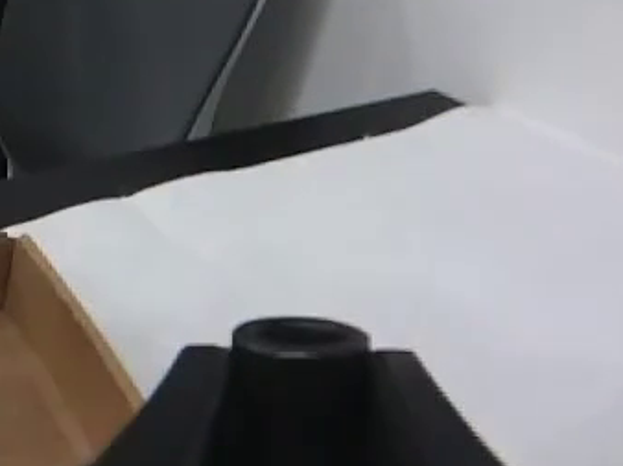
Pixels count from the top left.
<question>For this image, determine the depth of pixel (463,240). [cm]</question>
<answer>Roughly 59 centimetres.</answer>
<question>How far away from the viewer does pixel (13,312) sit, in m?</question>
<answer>Estimated at 0.44 metres.</answer>
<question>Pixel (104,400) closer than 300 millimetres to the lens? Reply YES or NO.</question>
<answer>NO</answer>
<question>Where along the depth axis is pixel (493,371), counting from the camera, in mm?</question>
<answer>About 473 millimetres.</answer>
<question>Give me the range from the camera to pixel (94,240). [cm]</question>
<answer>The camera is 53 centimetres from pixel (94,240).</answer>
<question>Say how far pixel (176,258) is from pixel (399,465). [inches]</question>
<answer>About 17 inches, straight-line.</answer>
